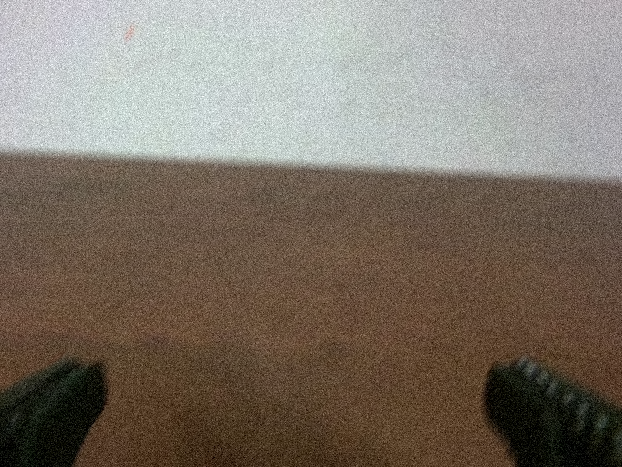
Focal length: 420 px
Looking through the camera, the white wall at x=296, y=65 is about 55.0 cm away.
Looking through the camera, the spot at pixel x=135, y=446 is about 24.7 cm away.
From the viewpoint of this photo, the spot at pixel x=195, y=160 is 61.3 cm away.
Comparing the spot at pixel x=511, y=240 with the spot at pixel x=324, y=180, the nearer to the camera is the spot at pixel x=511, y=240.
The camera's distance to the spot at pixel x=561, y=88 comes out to 57.5 cm.
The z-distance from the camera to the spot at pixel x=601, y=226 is 52.2 cm.
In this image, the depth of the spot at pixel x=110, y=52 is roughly 53.5 cm.
